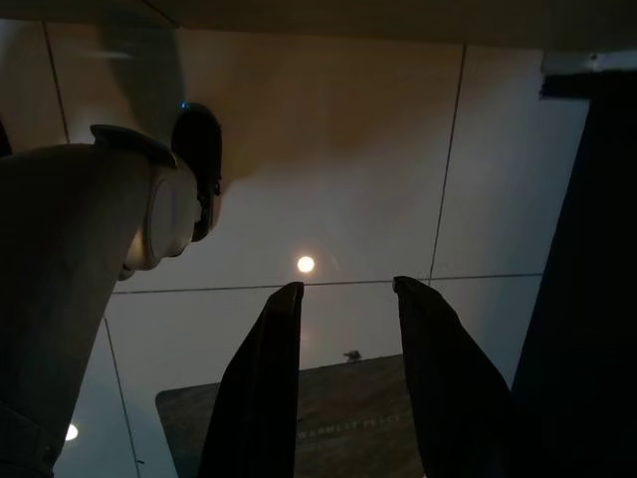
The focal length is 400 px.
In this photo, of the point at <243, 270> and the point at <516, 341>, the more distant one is the point at <516, 341>.
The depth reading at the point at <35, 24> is four hundred seventy-five millimetres.
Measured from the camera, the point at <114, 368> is six hundred fifty-eight millimetres away.
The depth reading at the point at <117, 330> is six hundred thirty-five millimetres.
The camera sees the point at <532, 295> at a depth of seven hundred millimetres.
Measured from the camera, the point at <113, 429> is six hundred ninety-nine millimetres away.
